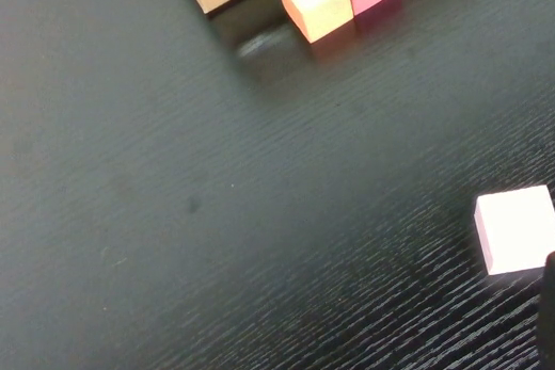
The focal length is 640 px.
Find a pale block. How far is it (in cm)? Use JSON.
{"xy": [517, 229], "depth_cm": 33.6}
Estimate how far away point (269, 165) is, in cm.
40.1
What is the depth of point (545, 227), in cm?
33.4
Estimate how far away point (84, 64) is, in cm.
45.5
